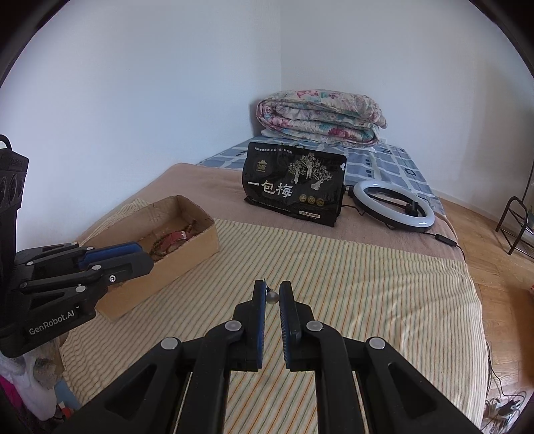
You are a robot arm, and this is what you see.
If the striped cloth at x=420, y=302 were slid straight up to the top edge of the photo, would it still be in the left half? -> No.
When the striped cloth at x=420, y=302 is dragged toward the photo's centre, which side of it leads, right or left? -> Left.
